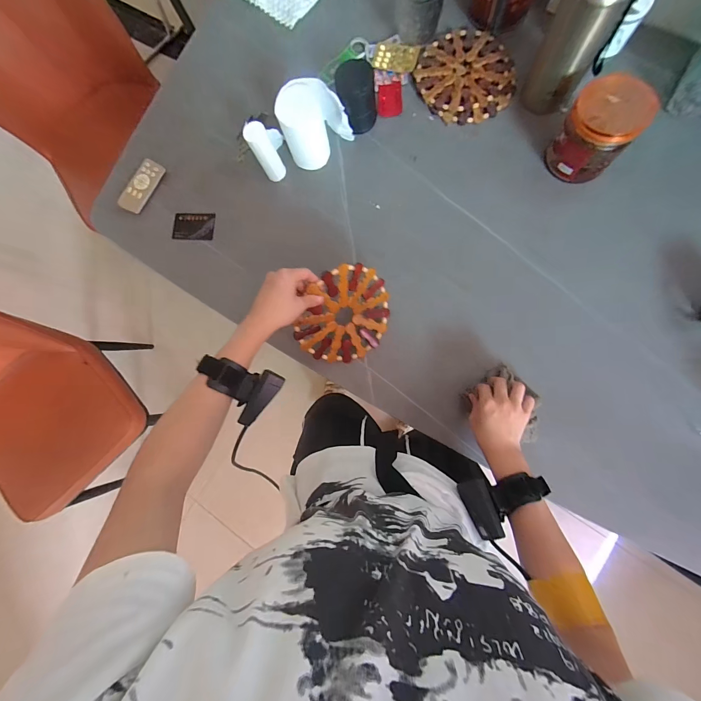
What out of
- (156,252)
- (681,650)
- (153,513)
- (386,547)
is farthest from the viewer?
(681,650)

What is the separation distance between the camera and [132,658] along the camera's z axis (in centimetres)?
15.7

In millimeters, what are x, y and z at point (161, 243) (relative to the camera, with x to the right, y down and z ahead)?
(-356, -202, 602)

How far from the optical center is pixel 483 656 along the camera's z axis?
180mm

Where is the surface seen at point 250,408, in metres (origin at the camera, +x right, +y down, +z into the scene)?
(-0.119, 0.068, 0.378)

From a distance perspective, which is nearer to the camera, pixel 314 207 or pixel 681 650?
pixel 314 207

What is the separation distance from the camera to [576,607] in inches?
12.67

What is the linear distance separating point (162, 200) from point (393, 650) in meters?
0.727

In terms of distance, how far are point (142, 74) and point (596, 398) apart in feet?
4.776

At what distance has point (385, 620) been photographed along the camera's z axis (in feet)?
0.595

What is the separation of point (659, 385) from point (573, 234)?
1.021 feet

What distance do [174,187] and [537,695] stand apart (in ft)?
2.581

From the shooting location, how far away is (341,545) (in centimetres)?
22.6

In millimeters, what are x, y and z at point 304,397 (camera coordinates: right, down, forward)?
(-177, 182, 1226)

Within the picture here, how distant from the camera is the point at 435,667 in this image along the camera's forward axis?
0.173 metres

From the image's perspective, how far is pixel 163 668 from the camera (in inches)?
6.03

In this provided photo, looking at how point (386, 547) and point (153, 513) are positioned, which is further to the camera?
point (153, 513)

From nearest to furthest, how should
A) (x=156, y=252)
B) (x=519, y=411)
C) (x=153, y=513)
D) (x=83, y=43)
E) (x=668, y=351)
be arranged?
(x=153, y=513) → (x=519, y=411) → (x=668, y=351) → (x=156, y=252) → (x=83, y=43)

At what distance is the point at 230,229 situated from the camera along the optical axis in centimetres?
59.9

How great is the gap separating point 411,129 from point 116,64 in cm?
92.9

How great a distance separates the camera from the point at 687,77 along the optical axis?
50.1 centimetres

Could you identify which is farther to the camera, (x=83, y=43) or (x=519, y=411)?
(x=83, y=43)

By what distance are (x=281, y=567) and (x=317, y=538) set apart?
0.102ft
